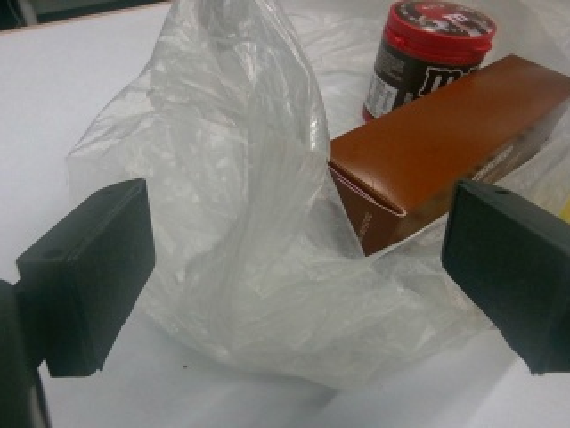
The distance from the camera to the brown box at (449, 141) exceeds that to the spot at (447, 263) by 7 centimeters.
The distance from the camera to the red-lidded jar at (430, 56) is 22 centimeters.
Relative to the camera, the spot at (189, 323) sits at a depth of 15 centimeters.
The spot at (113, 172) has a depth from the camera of 16 centimeters.
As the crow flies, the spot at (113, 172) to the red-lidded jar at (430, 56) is 18 centimeters.
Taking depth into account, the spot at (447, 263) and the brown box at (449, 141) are 9 centimeters apart.
